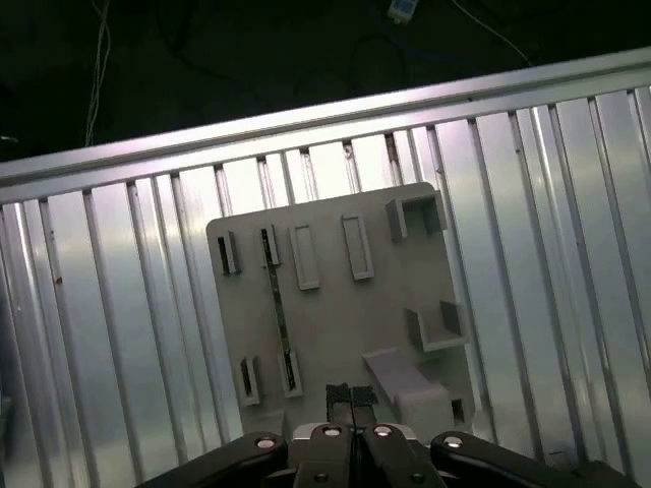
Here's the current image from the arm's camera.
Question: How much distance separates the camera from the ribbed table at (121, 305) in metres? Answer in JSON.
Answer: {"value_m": 0.358}

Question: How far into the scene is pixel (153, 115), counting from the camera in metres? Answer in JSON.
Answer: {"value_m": 1.189}

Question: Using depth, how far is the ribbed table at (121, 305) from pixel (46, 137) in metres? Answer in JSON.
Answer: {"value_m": 1.107}

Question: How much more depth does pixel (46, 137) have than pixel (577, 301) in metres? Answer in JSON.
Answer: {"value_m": 0.803}

